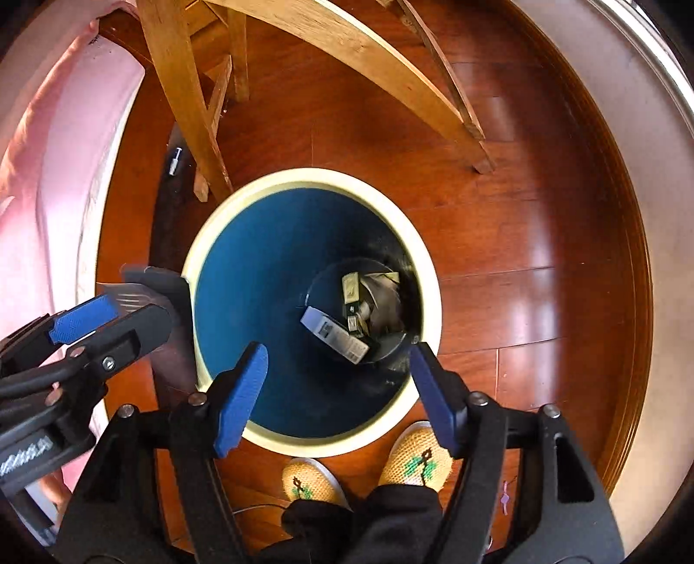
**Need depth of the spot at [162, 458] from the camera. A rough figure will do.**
Its depth is about 34 cm.

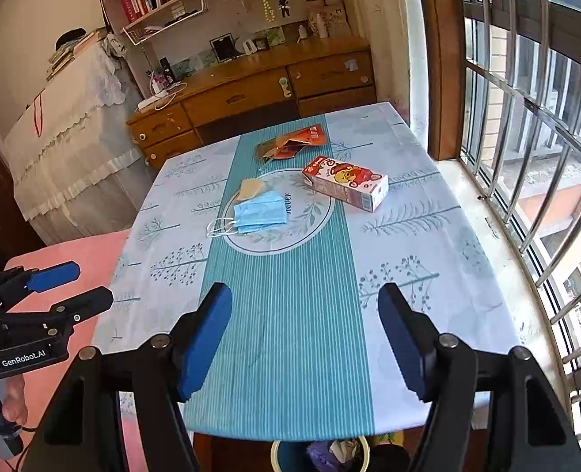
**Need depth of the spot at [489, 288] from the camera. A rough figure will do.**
Its depth is about 27 cm.

